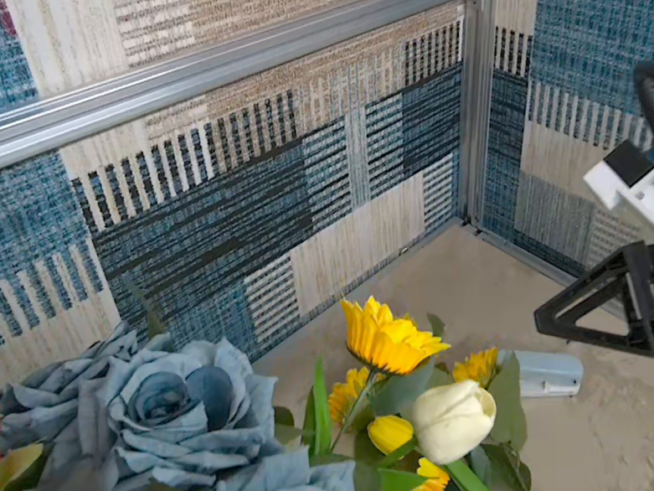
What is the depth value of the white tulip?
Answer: Approximately 11.5 inches.
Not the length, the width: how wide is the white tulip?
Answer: Looks like 1.8 inches.
